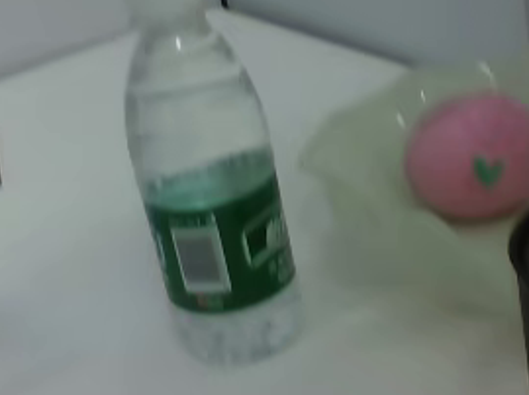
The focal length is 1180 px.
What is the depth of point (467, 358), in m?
0.496
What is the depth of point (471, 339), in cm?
50.7
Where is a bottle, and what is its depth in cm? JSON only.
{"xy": [208, 194], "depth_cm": 48.8}
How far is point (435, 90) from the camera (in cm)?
63.4
